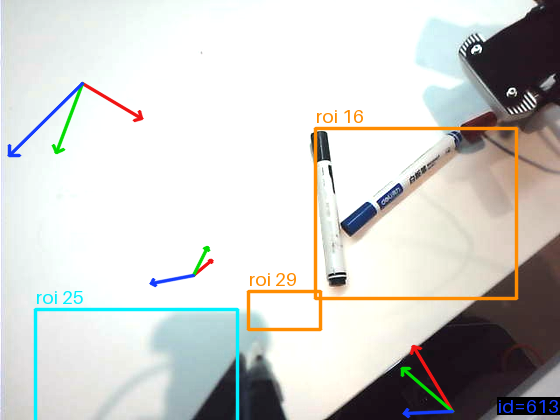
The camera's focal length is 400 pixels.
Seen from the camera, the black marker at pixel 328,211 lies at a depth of 351 millimeters.
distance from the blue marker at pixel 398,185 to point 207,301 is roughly 196 millimeters
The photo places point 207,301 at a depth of 334 millimeters.
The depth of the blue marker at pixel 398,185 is 357 millimeters.
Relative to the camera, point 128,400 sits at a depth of 309 millimeters.
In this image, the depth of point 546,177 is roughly 377 millimeters.
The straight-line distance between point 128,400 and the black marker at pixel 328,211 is 220 millimeters.
